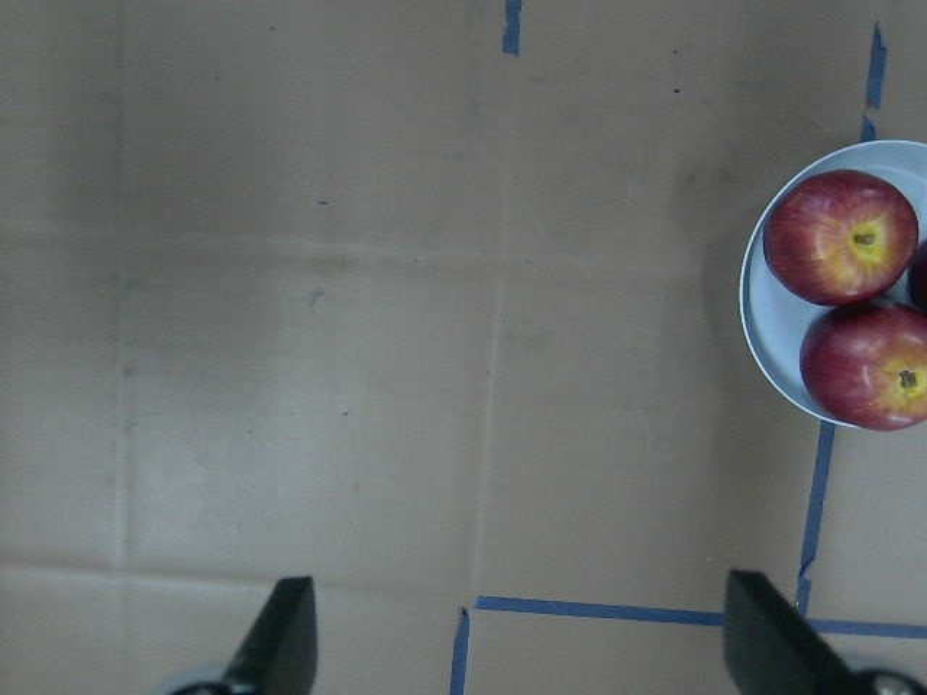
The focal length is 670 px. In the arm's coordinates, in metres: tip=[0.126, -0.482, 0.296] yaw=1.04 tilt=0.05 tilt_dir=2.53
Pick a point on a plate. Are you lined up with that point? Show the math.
Plate: at (762, 335)
Going straight down, the gripper lands at: (486, 410)
Gap right in the picture ≈ 0.180 m
Gap up in the picture ≈ 0.047 m
Picture right, in the arm's axes = (cos(yaw), sin(yaw)) = (cos(1.04), sin(1.04)) = (0.506, 0.862)
Picture up, in the arm's axes = (-sin(yaw), cos(yaw)) = (-0.862, 0.506)
Move = gap right × picture right + gap up × picture up = 0.180 × (0.506, 0.862) + 0.047 × (-0.862, 0.506) = (0.051, 0.179) m
Target = tip + move = (0.126, -0.482) + (0.051, 0.179) = (0.177, -0.303) m
Distance to move = √(0.051² + 0.179²) = 0.186 m
Lined up (within 0.02 m)? 0.186 ≥ 0.02, so no
